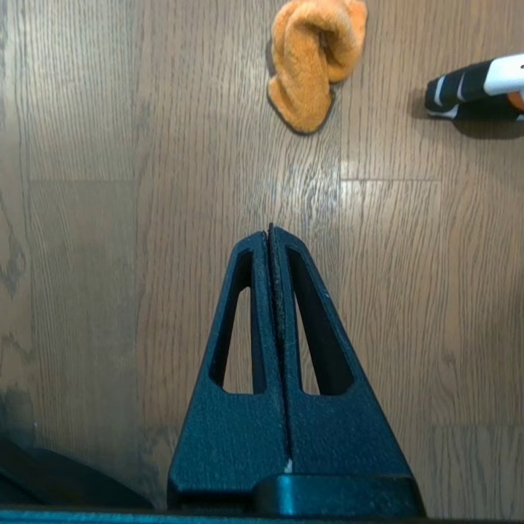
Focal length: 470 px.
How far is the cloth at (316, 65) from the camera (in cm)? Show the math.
Real size ≈ 9.3 cm
Edge pixels: (273, 63), (353, 68)
Size in pixels = √((353 - 273)² + (68 - 63)²) = 80 px
Distance = focal length · real size / size in pixels = 470 · 9.3 / 80 = 54.6 cm
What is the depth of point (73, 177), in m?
0.573
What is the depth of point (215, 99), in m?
0.566
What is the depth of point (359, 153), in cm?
57.4
